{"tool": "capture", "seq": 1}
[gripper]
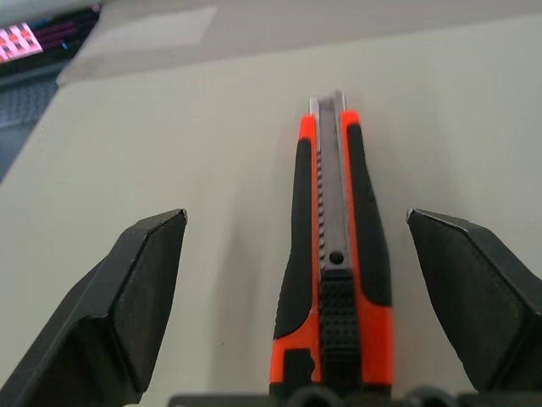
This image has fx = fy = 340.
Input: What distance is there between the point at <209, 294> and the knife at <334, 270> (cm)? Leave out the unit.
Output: 5.4
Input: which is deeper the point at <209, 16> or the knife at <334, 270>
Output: point at <209, 16>
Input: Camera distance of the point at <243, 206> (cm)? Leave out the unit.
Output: 14.8
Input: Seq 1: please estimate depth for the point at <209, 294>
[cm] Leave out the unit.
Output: 12.9
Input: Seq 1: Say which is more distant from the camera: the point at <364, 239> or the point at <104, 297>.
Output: point at <364, 239>
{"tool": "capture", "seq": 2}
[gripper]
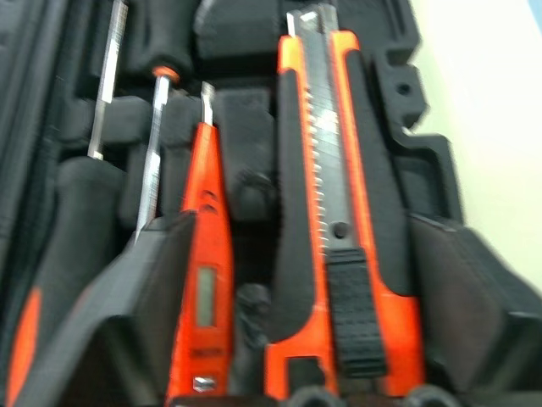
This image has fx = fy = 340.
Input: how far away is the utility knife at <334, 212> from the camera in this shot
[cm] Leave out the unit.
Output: 9.7
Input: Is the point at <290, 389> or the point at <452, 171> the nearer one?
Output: point at <290, 389>
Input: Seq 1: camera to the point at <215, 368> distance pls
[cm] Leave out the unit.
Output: 11.4
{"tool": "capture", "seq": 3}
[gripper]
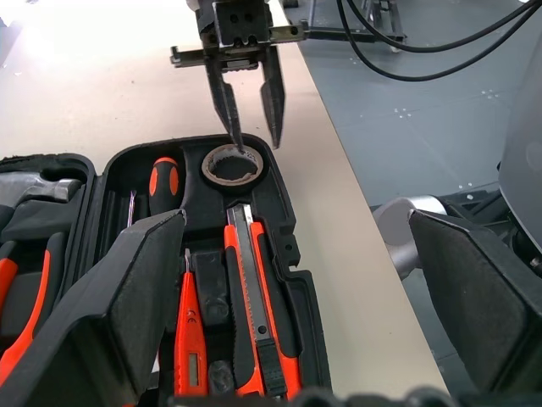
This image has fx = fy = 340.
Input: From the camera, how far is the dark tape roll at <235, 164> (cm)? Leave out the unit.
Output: 28.7
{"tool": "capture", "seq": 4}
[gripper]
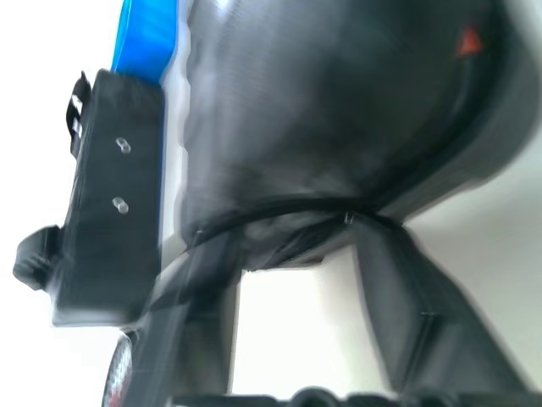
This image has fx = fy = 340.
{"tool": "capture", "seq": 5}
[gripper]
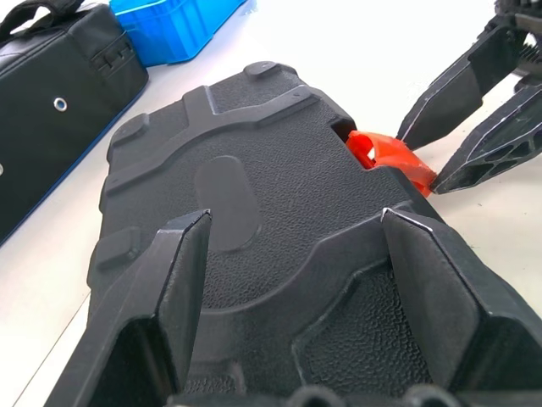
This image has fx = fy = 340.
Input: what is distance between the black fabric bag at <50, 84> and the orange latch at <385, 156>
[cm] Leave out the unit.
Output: 33.9
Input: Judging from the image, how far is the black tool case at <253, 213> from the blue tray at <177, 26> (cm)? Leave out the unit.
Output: 40.7
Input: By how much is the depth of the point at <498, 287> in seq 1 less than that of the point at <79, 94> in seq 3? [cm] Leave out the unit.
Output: 32.2
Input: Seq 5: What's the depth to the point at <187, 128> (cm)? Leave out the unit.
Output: 19.1
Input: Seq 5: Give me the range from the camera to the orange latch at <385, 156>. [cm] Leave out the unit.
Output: 14.4
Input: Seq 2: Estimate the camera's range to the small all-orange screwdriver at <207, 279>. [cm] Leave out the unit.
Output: 9.8
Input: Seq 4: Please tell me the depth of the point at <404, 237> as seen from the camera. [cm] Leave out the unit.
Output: 8.0
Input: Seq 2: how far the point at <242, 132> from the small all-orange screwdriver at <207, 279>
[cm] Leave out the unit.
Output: 5.1
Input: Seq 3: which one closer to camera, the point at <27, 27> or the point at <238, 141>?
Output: point at <238, 141>
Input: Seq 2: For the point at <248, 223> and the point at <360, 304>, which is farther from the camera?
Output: point at <248, 223>
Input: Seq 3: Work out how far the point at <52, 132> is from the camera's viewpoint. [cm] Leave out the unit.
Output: 34.7
